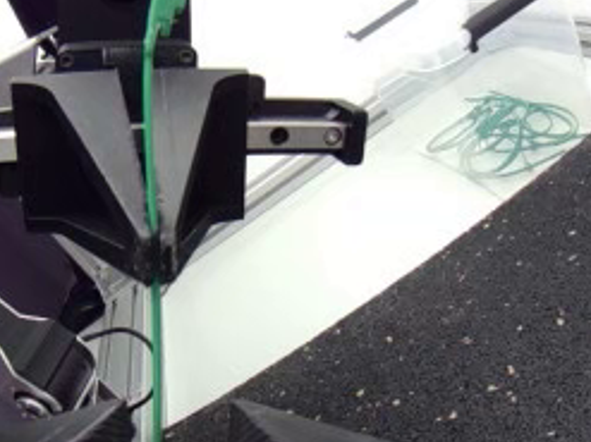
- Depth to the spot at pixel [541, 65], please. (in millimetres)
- In camera coordinates, the spot at pixel [541, 65] has a depth of 503 mm.
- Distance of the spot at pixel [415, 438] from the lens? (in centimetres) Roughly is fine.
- The distance from the camera to the spot at pixel [415, 438] is 34 cm.
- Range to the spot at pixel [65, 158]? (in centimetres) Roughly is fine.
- The range from the camera to the spot at pixel [65, 158] is 15 cm.
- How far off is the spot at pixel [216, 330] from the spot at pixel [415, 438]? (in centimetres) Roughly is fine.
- distance from the spot at pixel [415, 438] to the spot at pixel [216, 330] is roughly 33 cm
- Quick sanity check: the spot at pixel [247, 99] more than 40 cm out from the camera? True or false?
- false
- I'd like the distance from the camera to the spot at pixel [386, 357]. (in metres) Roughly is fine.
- In camera coordinates, the spot at pixel [386, 357] has a depth of 0.42 m.
